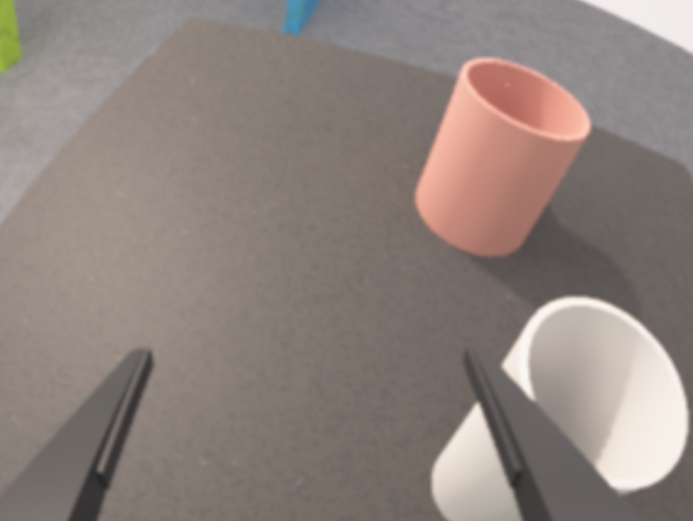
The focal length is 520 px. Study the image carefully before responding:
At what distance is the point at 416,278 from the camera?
32.7cm

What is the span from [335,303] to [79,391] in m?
0.151

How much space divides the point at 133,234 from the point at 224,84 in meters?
0.190

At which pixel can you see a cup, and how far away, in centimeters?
(586,396), 20.8 centimeters

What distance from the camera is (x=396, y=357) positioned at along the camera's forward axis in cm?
28.6

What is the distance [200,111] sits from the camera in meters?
0.399

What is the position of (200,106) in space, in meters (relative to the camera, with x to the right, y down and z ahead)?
(-0.119, -0.127, 0.403)

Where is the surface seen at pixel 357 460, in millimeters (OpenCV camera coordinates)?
(6, 98, 242)

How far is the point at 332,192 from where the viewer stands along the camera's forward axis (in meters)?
0.364

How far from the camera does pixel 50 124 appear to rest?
145.6 cm

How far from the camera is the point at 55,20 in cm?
192.5

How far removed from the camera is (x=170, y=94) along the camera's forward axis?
0.408 m

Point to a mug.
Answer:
(497, 156)

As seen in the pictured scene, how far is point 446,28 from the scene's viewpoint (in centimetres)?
252.8
